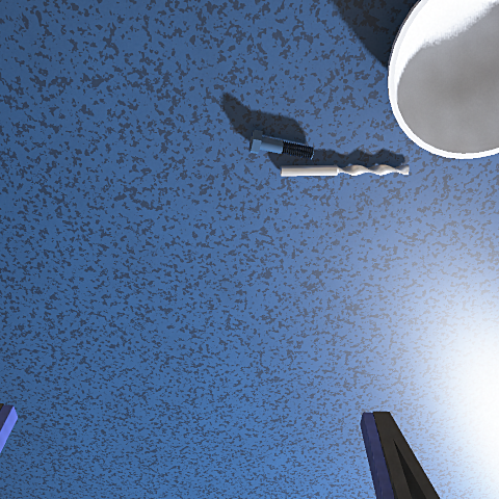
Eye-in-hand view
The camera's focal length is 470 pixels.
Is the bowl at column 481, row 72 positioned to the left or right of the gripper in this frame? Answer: Going by the photo, right.
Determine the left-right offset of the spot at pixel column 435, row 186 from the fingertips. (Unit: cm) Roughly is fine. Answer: Should be 13 cm to the right.
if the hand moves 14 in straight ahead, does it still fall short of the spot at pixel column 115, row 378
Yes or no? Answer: no
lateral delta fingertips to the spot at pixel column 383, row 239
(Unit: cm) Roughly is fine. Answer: 10 cm to the right.
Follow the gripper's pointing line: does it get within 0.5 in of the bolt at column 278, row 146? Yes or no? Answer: no
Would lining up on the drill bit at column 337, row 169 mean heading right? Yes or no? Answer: yes
